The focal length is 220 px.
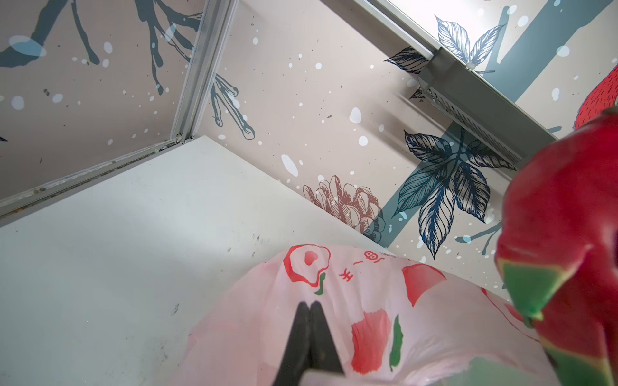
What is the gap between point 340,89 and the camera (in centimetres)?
50.5

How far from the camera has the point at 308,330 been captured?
75mm

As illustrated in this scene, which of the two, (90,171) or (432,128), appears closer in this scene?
(90,171)

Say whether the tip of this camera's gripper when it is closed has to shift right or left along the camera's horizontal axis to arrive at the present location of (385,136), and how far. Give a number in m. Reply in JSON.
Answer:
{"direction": "right", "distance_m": 0.192}

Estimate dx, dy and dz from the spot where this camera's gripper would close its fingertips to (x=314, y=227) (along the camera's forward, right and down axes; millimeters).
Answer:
(427, 18, 37)

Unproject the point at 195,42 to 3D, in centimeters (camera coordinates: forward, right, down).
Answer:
(45.6, -23.5, -28.6)

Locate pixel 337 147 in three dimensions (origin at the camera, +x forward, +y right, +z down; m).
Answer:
(0.558, 0.075, -0.099)

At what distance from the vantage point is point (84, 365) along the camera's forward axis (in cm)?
18.5

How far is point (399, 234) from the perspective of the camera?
63.5 cm

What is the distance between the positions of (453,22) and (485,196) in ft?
1.30

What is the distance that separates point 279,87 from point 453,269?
2.297 ft

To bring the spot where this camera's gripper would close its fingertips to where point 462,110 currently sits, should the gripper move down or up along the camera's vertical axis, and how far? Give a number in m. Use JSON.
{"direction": "up", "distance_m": 0.167}

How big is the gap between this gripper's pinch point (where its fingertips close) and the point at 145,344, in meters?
0.22

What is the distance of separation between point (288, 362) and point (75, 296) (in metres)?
0.27

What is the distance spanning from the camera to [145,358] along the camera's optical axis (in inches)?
8.16

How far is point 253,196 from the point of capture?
0.48 metres

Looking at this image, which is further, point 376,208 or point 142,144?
point 376,208

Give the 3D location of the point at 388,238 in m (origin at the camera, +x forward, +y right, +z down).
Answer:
(0.642, 0.239, 0.139)

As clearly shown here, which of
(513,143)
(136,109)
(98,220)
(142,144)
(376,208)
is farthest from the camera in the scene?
(376,208)

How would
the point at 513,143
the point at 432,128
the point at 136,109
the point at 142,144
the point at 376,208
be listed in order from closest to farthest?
the point at 513,143
the point at 136,109
the point at 142,144
the point at 432,128
the point at 376,208

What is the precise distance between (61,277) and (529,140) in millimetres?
632

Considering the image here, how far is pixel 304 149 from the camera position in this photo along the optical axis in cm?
56.7

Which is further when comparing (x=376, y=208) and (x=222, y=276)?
(x=376, y=208)

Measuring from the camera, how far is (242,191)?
47.5 cm

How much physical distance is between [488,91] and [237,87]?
493mm

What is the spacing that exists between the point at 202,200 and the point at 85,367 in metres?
0.24

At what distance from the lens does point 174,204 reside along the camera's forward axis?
0.35 meters
